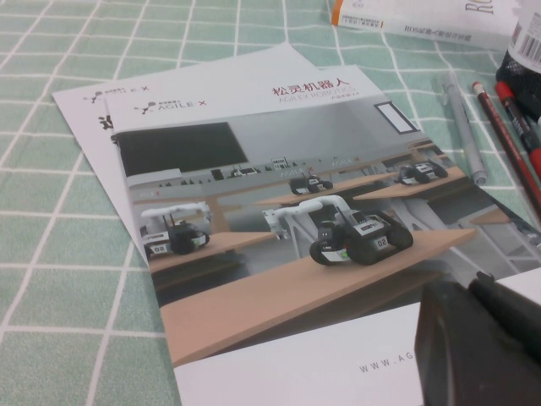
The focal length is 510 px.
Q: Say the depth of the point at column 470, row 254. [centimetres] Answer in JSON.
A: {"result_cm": 28.3}
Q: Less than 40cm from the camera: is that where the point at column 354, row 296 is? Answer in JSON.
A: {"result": true}
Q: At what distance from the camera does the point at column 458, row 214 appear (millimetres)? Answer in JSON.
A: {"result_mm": 307}
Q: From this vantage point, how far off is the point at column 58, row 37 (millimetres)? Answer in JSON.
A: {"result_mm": 475}
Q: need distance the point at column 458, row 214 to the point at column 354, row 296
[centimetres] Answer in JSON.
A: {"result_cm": 9.2}
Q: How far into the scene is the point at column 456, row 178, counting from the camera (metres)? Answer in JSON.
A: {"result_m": 0.333}
